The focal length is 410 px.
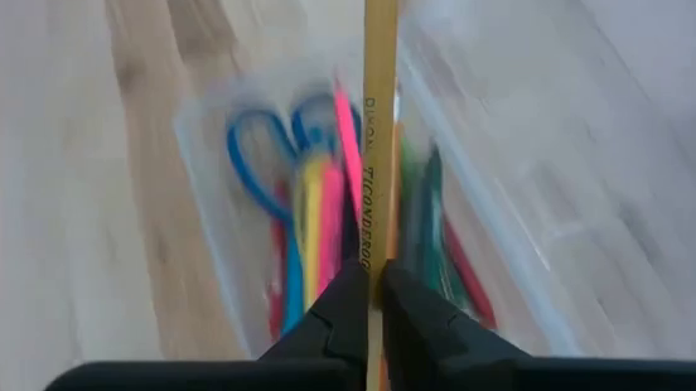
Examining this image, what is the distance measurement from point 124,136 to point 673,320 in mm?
322

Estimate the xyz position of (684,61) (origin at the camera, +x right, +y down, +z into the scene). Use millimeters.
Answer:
(205, -82, 262)

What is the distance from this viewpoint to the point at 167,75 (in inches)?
10.51

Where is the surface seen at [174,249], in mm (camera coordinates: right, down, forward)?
(-98, 30, 226)

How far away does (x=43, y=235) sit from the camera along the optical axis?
230 mm

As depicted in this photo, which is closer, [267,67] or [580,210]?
[580,210]

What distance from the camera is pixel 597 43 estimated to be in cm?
26.8

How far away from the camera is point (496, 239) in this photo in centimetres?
22.5

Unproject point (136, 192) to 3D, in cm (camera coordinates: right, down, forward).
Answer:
(-12.6, -0.2, 23.8)

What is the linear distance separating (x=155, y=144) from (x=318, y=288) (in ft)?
0.47

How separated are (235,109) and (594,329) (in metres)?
0.23

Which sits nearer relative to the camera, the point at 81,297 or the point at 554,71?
the point at 81,297

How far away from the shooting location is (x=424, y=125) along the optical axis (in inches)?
9.83

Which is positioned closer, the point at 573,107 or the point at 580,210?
the point at 580,210

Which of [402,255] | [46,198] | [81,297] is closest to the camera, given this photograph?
[402,255]

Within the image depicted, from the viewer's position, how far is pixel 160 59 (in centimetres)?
27.2

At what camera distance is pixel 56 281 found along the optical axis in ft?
0.72

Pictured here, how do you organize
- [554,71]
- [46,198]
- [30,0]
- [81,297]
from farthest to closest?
[30,0] → [554,71] → [46,198] → [81,297]

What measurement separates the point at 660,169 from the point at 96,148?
1.091 ft

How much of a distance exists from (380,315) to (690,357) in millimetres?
201

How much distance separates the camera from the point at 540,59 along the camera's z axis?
265mm

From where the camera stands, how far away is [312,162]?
20.0cm

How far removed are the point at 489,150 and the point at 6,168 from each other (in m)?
0.29
